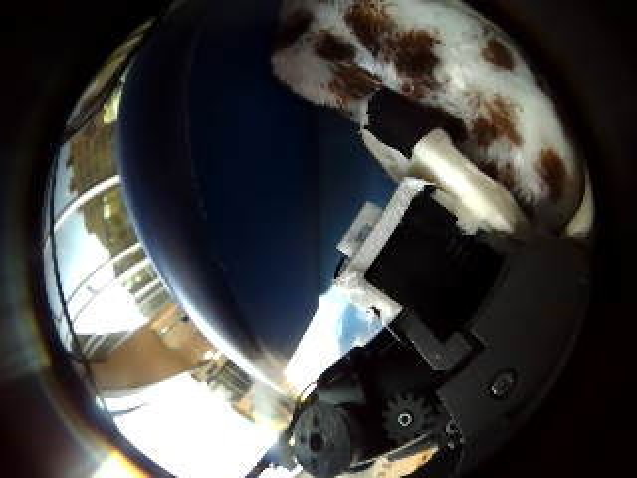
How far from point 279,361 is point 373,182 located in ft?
0.455

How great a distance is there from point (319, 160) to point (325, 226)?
0.163 ft

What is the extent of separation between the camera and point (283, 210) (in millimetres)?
73

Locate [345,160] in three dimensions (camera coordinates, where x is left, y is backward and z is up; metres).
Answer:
(-0.018, -0.093, 0.049)

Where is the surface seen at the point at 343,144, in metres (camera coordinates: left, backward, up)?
(-0.017, -0.089, 0.059)

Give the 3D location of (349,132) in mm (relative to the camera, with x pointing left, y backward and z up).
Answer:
(-20, -84, 65)

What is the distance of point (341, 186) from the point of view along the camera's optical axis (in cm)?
10.1

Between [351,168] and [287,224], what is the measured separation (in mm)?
55

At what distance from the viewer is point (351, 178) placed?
9.6 centimetres

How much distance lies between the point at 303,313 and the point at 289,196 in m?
0.098

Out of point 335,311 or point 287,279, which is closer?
point 287,279

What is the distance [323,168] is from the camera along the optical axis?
102 mm

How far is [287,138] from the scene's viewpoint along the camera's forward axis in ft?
0.213

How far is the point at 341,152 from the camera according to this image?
0.302 ft

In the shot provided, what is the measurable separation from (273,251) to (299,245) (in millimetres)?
28

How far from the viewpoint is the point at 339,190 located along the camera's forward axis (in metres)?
0.103

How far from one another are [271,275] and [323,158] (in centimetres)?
8.3

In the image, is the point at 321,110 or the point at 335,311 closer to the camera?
the point at 321,110

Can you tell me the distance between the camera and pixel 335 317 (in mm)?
169

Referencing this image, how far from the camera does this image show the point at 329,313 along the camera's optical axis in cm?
17.1
